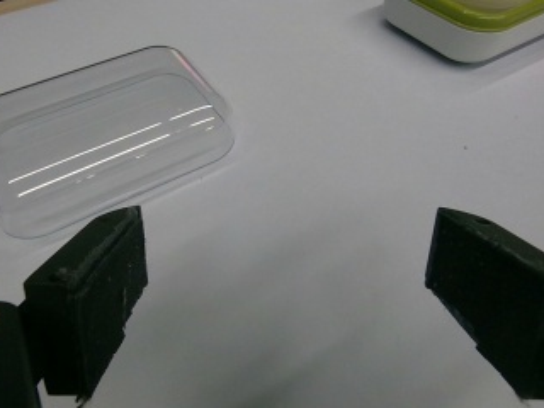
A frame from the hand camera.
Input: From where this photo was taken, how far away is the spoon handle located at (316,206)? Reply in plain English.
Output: I don't see the spoon handle anywhere in the frame.
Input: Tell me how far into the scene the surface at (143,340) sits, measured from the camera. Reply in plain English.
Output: Depth: 5.9 inches.
